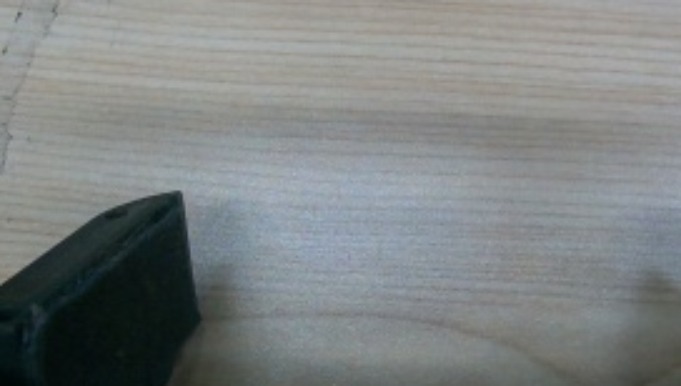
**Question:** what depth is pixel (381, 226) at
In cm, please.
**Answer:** Looks like 10.2 cm.

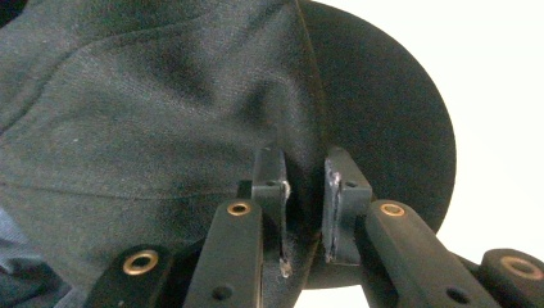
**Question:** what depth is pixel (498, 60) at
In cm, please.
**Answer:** Looks like 25.7 cm.

